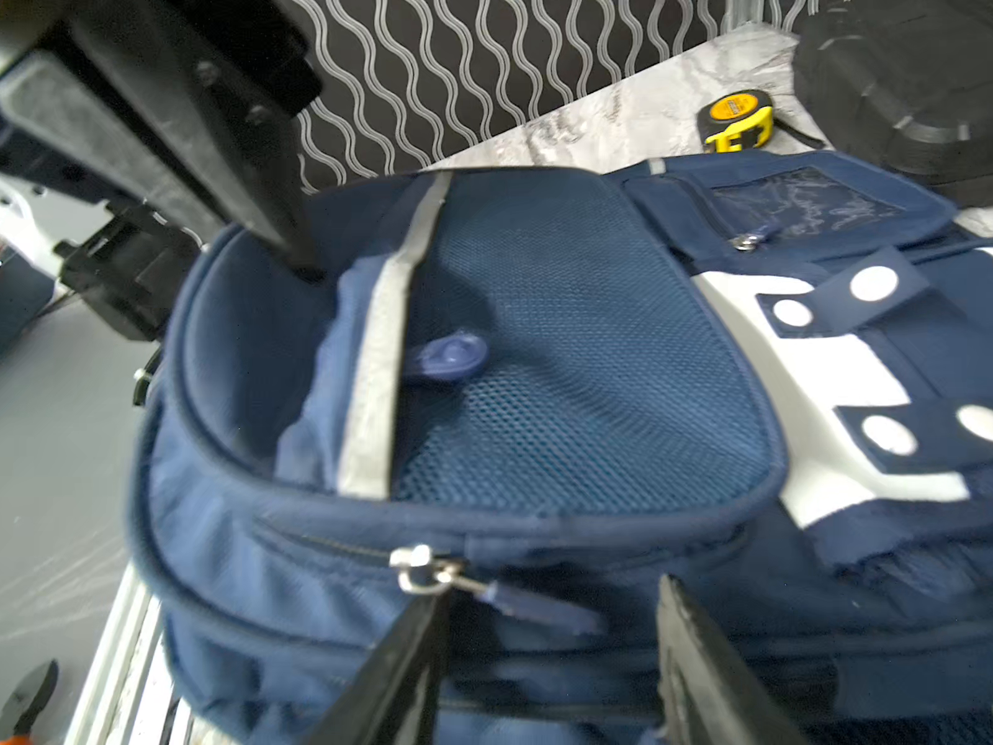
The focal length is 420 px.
Operator: Compared with the jaws, is the navy backpack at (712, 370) on the left or the right?
Robot: Right
Operator: Along the gripper's pointing direction, would the navy backpack lie beyond a 0.1 metres advance? Write 1 for yes and 0 for no.
Robot: 0
Operator: Before grasping, in my camera's picture, do I need to go up or down to point straight at the navy backpack?
Robot: Up
